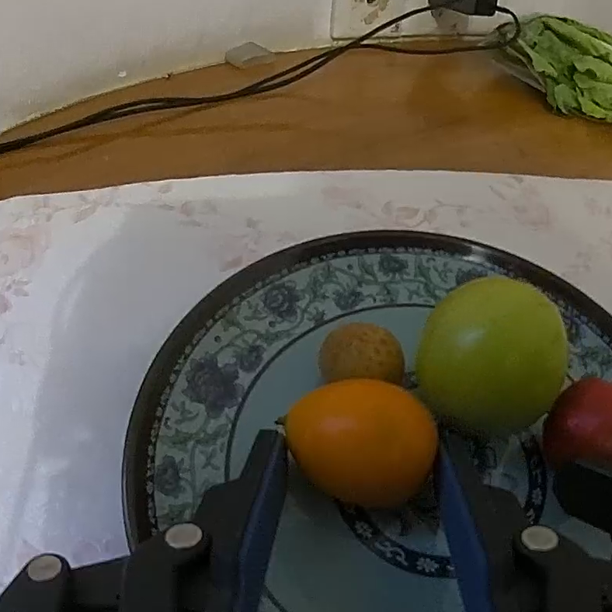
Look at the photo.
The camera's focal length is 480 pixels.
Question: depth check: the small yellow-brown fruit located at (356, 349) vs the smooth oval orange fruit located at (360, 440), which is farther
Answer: the small yellow-brown fruit

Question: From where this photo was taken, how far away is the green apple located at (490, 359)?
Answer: ~4.5 in

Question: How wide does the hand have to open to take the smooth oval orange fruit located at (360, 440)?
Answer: ~1.5 in

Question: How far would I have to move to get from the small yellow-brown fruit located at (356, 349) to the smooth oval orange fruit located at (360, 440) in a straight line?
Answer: ~1.2 in

